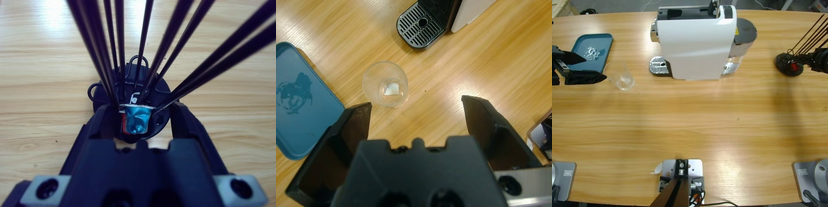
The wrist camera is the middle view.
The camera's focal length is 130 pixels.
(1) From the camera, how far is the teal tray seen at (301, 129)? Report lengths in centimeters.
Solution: 27.9
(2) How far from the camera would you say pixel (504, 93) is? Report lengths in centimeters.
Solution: 27.8
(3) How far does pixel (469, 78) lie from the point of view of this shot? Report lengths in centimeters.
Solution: 28.0
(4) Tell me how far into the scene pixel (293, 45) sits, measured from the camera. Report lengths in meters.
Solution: 0.274
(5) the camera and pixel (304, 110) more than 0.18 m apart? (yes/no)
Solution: yes
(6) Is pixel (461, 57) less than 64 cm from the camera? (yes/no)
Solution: yes
